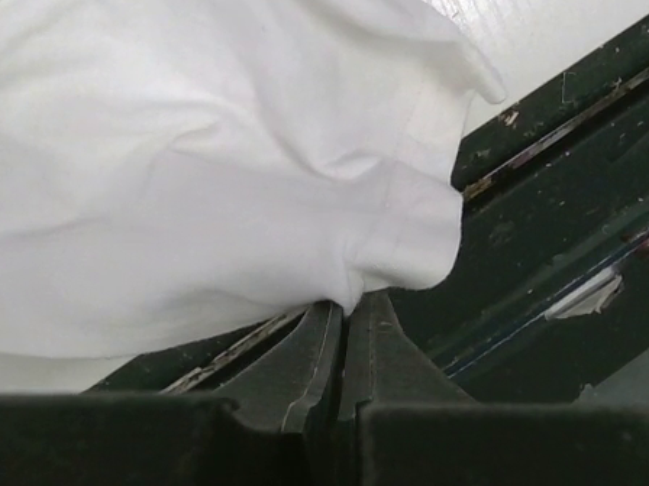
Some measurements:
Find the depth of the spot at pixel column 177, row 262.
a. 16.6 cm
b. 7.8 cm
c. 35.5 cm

a.

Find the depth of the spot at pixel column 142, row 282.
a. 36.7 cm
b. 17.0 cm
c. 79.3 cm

b.

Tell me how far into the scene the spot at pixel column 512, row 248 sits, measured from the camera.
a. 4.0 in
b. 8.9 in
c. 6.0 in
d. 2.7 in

b.

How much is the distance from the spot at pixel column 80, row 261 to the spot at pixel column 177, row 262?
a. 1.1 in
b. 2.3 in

a.

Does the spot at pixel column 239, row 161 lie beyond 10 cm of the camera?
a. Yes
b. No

a.

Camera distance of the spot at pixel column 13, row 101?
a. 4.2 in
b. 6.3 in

b.

